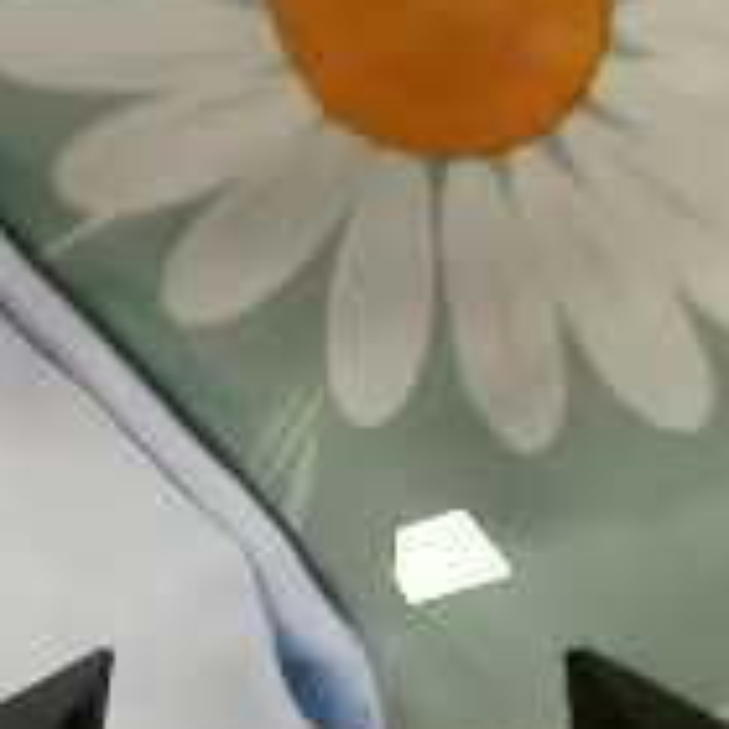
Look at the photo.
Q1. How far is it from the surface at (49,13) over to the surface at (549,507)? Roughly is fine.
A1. 10cm.

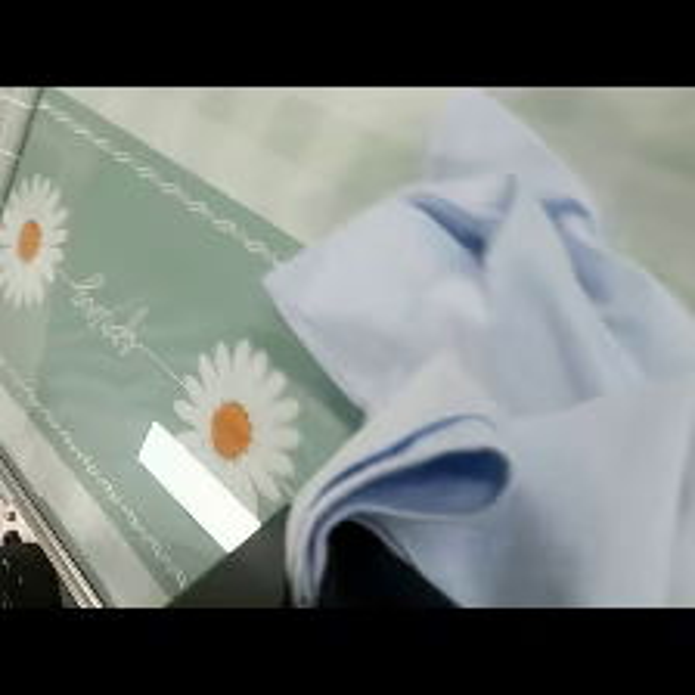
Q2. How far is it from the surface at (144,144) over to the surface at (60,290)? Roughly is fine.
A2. 17cm.

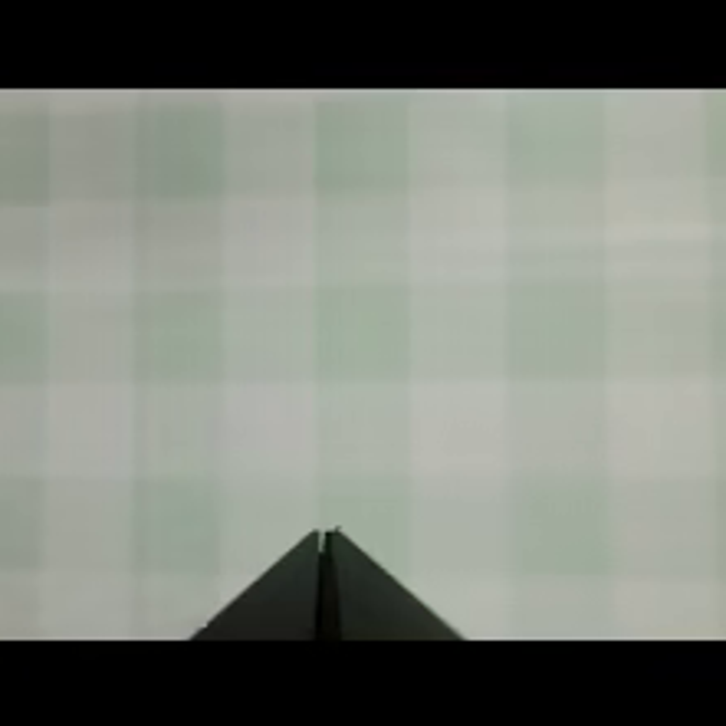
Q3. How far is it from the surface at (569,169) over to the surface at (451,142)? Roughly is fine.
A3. 5cm.

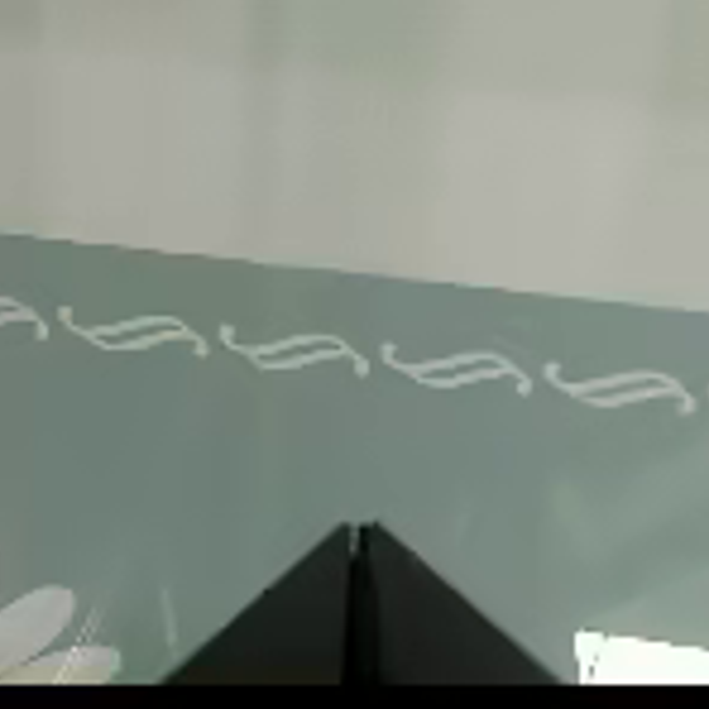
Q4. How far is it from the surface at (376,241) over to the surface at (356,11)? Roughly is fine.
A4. 5cm.

